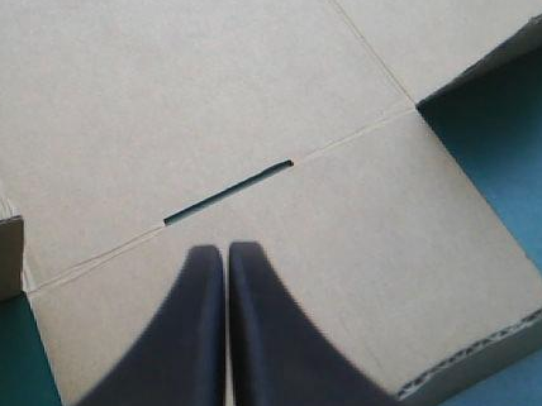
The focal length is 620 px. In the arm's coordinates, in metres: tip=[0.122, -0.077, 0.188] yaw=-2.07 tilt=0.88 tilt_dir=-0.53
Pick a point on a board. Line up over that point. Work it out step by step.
Board: at (133, 43)
Spot straight below the gripper: (217, 376)
Error right in the image: about -0.033 m
Error up in the image: about 0.138 m
Image right, in the arm's axes = (cos(yaw), sin(yaw)) = (cos(-2.07), sin(-2.07)) = (-0.479, -0.878)
Image up, in the arm's axes = (-sin(yaw), cos(yaw)) = (0.878, -0.479)
Move = error right * image right + error up * image up = -0.033 * (-0.479, -0.878) + 0.138 * (0.878, -0.479) = (0.137, -0.037) m
Target = tip + move = (0.122, -0.077) + (0.137, -0.037) = (0.259, -0.114) m
Length of the move = sqrt(0.137^2 + (-0.037)^2) = 0.142 m
Lined up before the move (within 0.02 m)? 0.142 >= 0.02, so no
